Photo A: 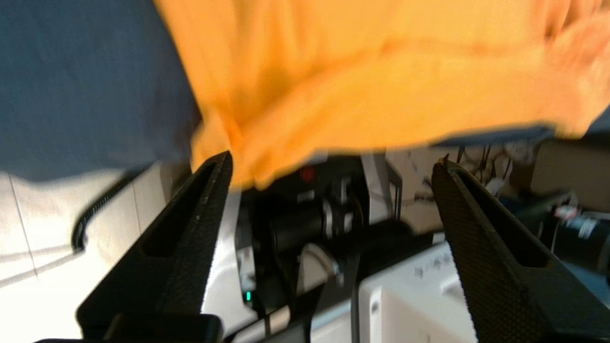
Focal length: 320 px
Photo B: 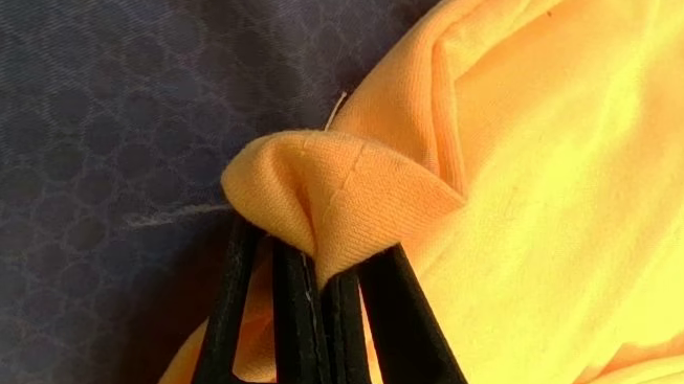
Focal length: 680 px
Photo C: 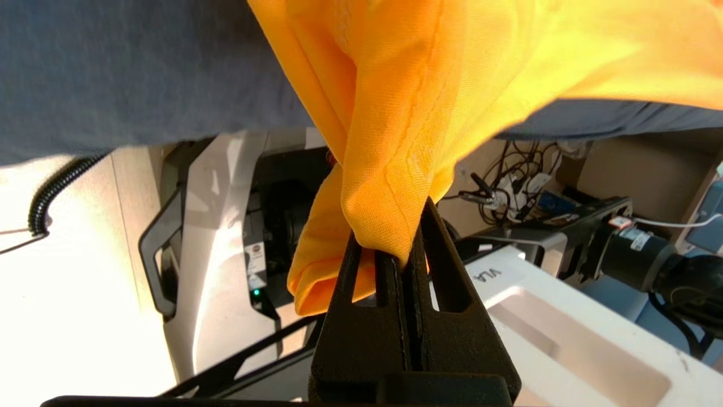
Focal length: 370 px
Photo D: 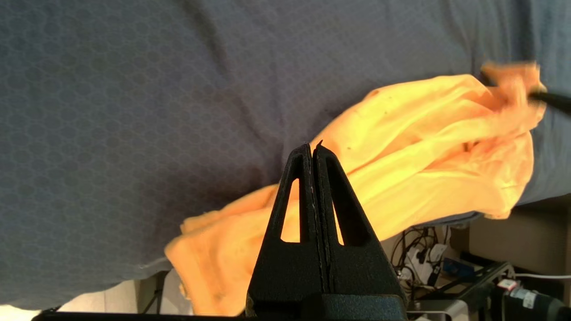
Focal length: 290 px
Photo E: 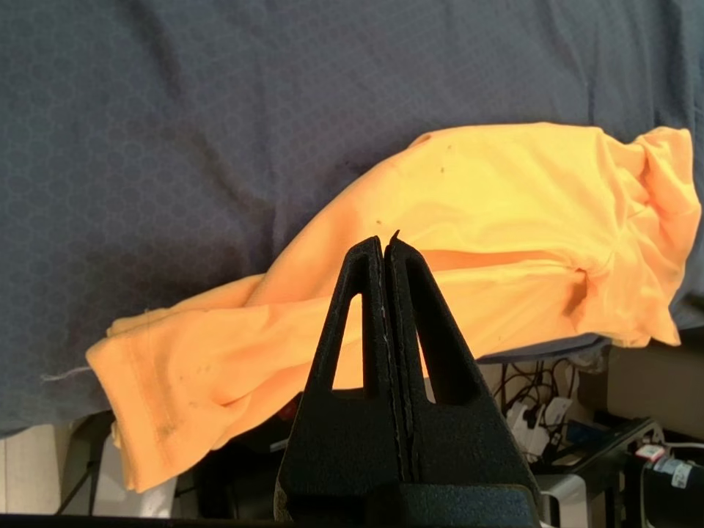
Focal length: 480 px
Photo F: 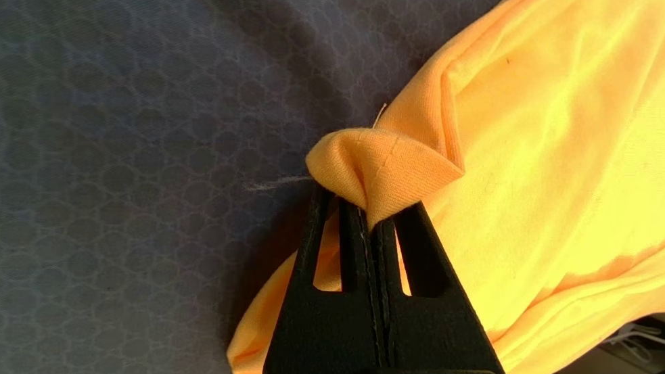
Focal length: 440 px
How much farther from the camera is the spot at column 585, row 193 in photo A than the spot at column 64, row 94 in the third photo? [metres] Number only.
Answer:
0.99
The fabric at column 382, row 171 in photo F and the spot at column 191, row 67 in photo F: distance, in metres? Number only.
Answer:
0.05
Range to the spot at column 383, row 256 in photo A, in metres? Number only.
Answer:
0.41
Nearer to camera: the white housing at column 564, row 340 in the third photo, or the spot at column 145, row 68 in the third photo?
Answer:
spot at column 145, row 68 in the third photo
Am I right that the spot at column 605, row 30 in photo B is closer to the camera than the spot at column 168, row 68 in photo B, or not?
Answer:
no
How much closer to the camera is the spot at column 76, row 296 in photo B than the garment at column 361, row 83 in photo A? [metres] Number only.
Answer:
0.12
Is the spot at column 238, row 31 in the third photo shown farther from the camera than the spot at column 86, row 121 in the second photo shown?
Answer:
yes
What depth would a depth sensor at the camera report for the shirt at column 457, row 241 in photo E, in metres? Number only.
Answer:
0.29
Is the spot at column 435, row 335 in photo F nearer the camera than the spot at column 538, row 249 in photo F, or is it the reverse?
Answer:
spot at column 435, row 335 in photo F
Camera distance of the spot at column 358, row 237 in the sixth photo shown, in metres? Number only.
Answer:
0.10
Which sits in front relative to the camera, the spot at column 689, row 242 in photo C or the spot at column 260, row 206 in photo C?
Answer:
spot at column 260, row 206 in photo C
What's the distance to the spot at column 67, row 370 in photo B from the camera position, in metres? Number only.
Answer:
0.12
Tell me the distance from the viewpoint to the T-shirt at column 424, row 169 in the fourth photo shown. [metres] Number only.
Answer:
0.31
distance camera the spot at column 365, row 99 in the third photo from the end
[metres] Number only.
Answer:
0.25
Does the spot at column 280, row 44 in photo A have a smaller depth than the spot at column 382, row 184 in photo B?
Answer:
no
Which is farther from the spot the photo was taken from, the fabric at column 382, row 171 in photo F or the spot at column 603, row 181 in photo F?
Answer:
spot at column 603, row 181 in photo F
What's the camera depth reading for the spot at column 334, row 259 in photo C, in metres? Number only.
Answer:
0.13
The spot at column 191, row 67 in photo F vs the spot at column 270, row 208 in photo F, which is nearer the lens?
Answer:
spot at column 191, row 67 in photo F
